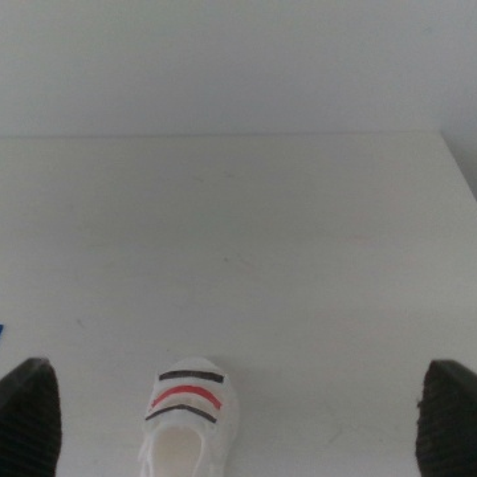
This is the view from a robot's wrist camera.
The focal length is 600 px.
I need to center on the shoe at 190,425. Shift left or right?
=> From what I can see, left.
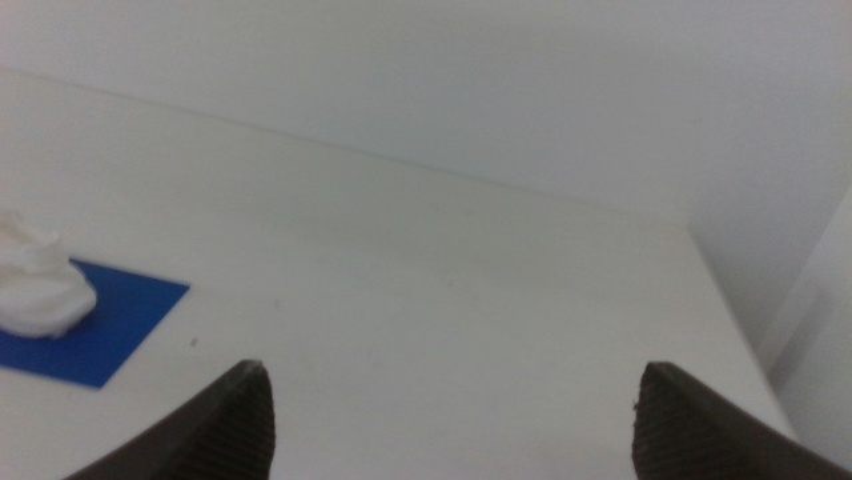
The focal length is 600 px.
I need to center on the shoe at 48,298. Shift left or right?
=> From what I can see, left.
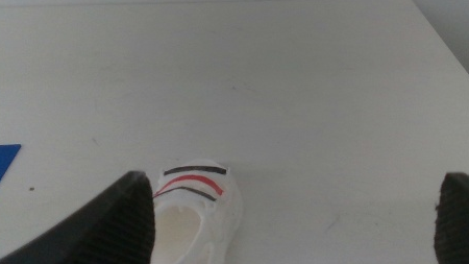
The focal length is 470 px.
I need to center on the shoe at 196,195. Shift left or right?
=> From what I can see, left.
